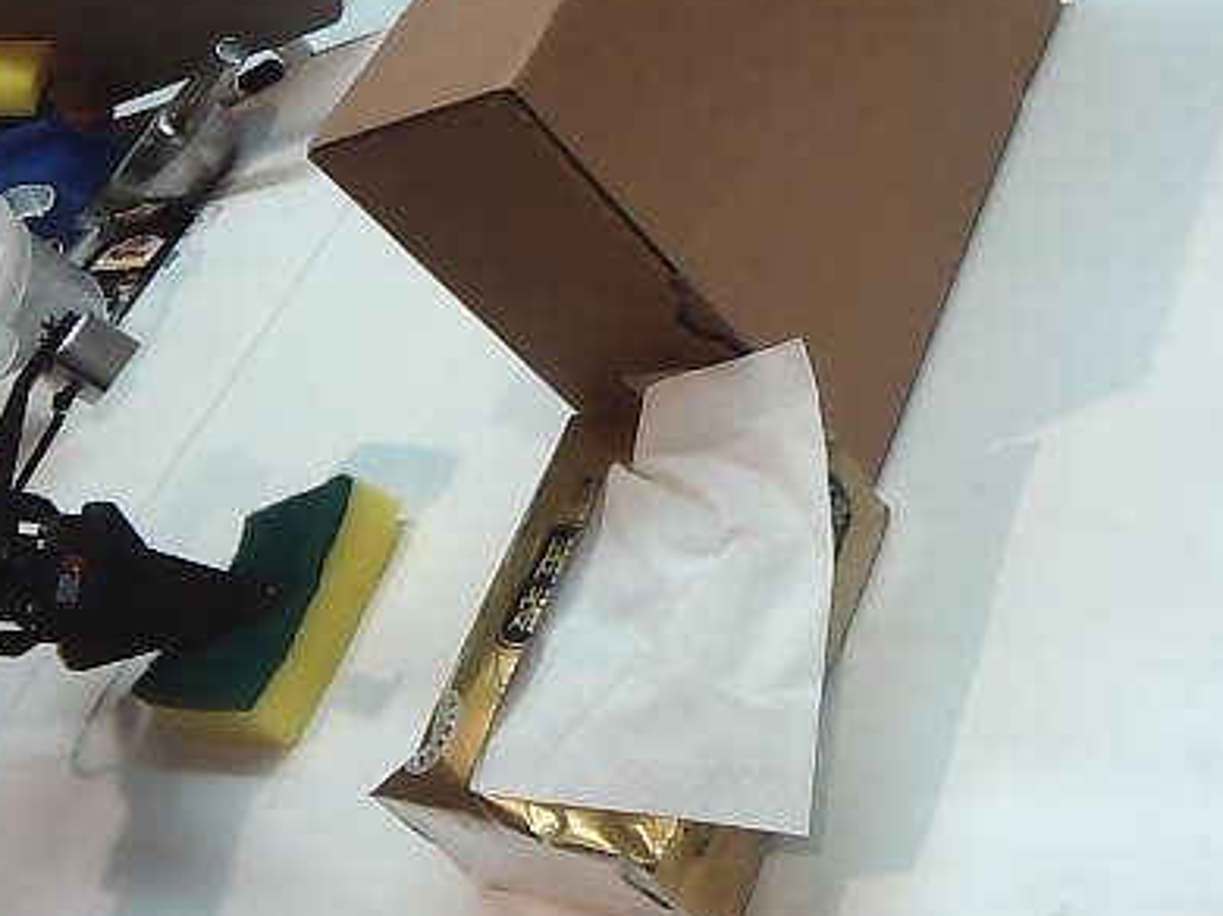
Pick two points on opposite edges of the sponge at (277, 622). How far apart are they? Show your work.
Real size ≈ 11.0 cm
Endpoints: (202, 733), (369, 486)
Apparent size = √((369 − 202)² + (733 − 486)²) = 298 px
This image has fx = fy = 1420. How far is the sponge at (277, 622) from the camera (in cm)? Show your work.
Distance from the camera = focal length × real size ÷ apparent size = 1420 × 11.0 ÷ 298 = 52.4 cm
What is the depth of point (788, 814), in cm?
34.1
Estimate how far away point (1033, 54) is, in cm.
52.2
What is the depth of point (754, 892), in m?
0.371
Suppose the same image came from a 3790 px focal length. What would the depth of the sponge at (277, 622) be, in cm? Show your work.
Distance from the camera = focal length × real size ÷ apparent size = 3790 × 11.0 ÷ 298 = 139.9 cm
